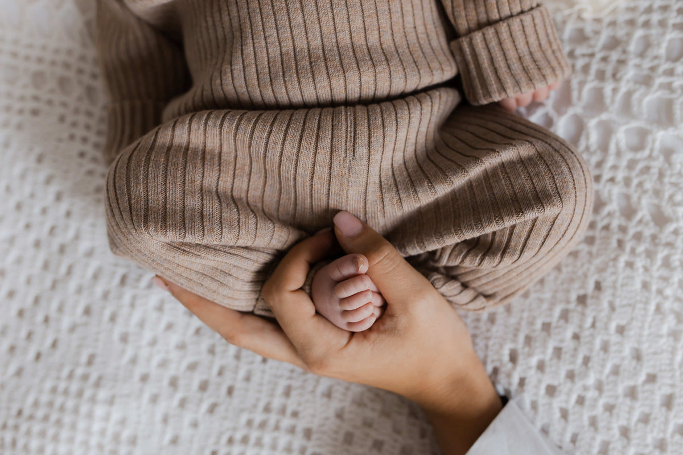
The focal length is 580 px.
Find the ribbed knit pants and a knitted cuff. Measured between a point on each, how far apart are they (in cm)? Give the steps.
Ribbed knit pants: at (362, 168), depth ≈ 33.0 cm
Knitted cuff: at (511, 58), depth ≈ 35.2 cm
Gap in the image plane ≈ 11.5 cm
Depth gap = 35.2 - 33.0 = 2.2 cm
Total distance = √(gap in the image plane² + depth gap²) = √(11.5² + 2.2²) = 11.7 cm
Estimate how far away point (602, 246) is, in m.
0.377
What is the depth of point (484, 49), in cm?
35.3
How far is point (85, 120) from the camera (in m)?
0.433
